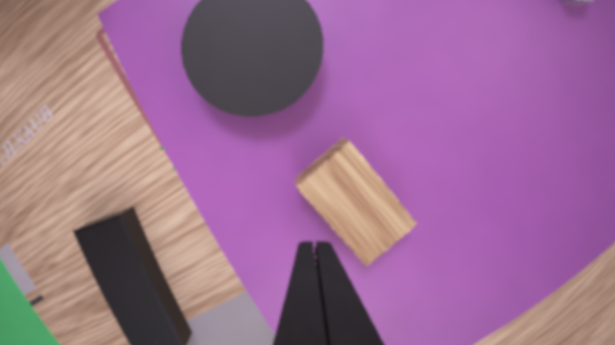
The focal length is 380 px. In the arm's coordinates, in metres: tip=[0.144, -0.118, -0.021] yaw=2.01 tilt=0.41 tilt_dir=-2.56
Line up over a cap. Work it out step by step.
Cap: at (252, 47)
Going straight down, the gripper lands at: (307, 199)
Offset right in the image ≈ -0.024 m
Offset up in the image ≈ 0.068 m
Image right, in the arm's axes = (cos(yaw), sin(yaw)) = (cos(2.01), sin(2.01)) = (-0.425, 0.905)
Image up, in the arm's axes = (-sin(yaw), cos(yaw)) = (-0.905, -0.425)
Move = offset right × image right + offset up × image up = -0.024 × (-0.425, 0.905) + 0.068 × (-0.905, -0.425) = (-0.051, -0.051) m
New position = tip + move = (0.144, -0.118) + (-0.051, -0.051) = (0.093, -0.169) m
Distance to move = √((-0.051)² + (-0.051)²) = 0.072 m
Lined up to begin with (within 0.02 m)? 0.072 ≥ 0.02, so no
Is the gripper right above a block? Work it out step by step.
Block: at (354, 200)
Going straight down, the gripper lands at: (307, 199)
Offset right in the image ≈ 0.018 m
Offset up in the image ≈ 0.006 m
Image right, in the arm's axes = (cos(yaw), sin(yaw)) = (cos(2.01), sin(2.01)) = (-0.425, 0.905)
Image up, in the arm's axes = (-sin(yaw), cos(yaw)) = (-0.905, -0.425)
Move = offset right × image right + offset up × image up = 0.018 × (-0.425, 0.905) + 0.006 × (-0.905, -0.425) = (-0.013, 0.014) m
New position = tip + move = (0.144, -0.118) + (-0.013, 0.014) = (0.131, -0.104) m
Distance to move = √((-0.013)² + 0.014²) = 0.019 m
Lined up (within 0.02 m)? 0.019 < 0.02, so yes
